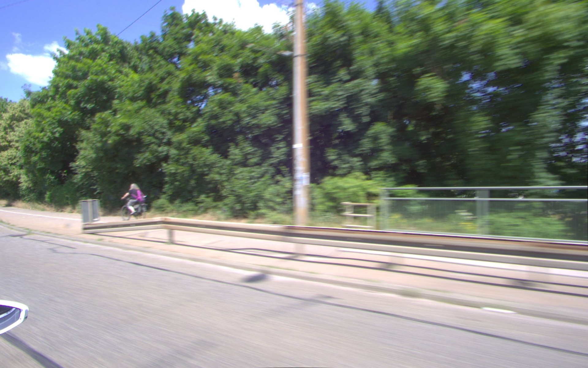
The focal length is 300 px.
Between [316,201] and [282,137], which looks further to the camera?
[282,137]

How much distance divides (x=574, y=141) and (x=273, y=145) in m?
13.2

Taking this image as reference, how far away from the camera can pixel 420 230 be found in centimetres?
853

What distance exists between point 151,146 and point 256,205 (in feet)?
21.1

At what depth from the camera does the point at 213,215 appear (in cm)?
1291

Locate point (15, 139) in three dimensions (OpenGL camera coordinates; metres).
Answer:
(-25.32, 4.40, -27.31)

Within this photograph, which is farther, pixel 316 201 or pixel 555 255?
pixel 316 201

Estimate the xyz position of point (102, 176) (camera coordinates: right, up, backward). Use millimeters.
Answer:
(-11516, 784, -18060)

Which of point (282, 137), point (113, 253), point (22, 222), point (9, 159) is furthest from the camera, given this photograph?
point (9, 159)

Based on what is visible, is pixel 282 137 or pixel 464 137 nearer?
pixel 464 137

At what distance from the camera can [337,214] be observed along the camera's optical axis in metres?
10.9

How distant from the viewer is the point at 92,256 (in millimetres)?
7358

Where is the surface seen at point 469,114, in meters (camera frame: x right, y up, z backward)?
(5.89, 2.41, -10.12)

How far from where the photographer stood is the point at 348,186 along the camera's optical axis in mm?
10722

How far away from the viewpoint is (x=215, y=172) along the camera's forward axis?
526 inches

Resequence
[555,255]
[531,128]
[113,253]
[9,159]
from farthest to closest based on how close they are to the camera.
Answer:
[9,159], [531,128], [113,253], [555,255]

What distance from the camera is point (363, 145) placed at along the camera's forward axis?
11019mm

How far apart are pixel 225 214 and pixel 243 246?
4.85 m

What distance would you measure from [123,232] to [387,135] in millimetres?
10054

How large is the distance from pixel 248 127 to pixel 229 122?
33.6 inches

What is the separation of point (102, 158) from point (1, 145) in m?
23.8

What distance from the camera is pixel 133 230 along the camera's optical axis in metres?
8.96

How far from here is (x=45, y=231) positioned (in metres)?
11.3
